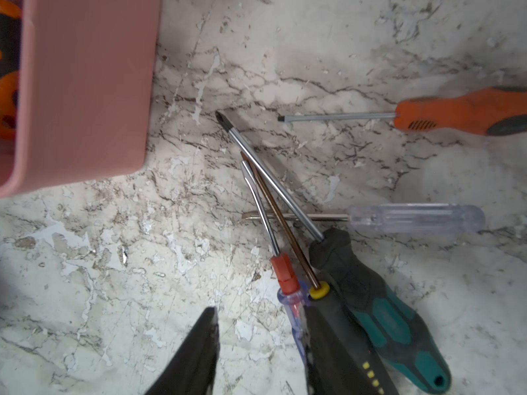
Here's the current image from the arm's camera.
Query: Left/right offset of the red collar with respect to the end effector?
Options: 2.2 centimetres to the right | 2.2 centimetres to the left
Result: 2.2 centimetres to the right
Query: Along the gripper's forward direction, how far do the fingertips have left to the red collar?
Options: 3.9 centimetres | 7.0 centimetres | 23.2 centimetres | 12.7 centimetres
Result: 3.9 centimetres
